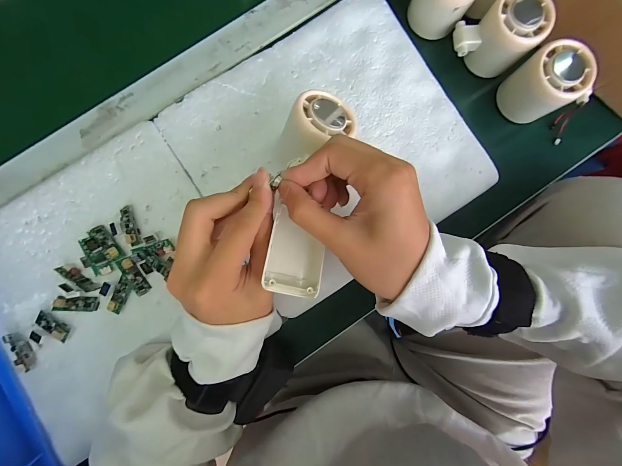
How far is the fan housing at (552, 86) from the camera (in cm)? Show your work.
Opposite edges: (495, 99), (596, 60)
True span ≈ 10.6 cm
Apparent span = √((596 - 495)² + (99 - 60)²) = 108 px
Focal length ≈ 270 px
Depth = focal length × true span / apparent span = 270 × 10.6 / 108 = 26.5 cm
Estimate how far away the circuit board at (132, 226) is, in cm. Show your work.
Opposite edges: (123, 207), (135, 246)
True span ≈ 4.0 cm
Apparent span = √((135 - 123)² + (246 - 207)²) = 41 px
Depth = focal length × true span / apparent span = 270 × 4.0 / 41 = 26.3 cm
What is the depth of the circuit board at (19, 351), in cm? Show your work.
Opposite edges: (9, 333), (28, 371)
True span ≈ 4.0 cm
Apparent span = √((28 - 9)² + (371 - 333)²) = 42 px
Depth = focal length × true span / apparent span = 270 × 4.0 / 42 = 25.7 cm
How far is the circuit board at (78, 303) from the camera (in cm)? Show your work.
Opposite edges: (52, 303), (99, 304)
True span ≈ 4.5 cm
Apparent span = √((99 - 52)² + (304 - 303)²) = 47 px
Depth = focal length × true span / apparent span = 270 × 4.5 / 47 = 25.9 cm
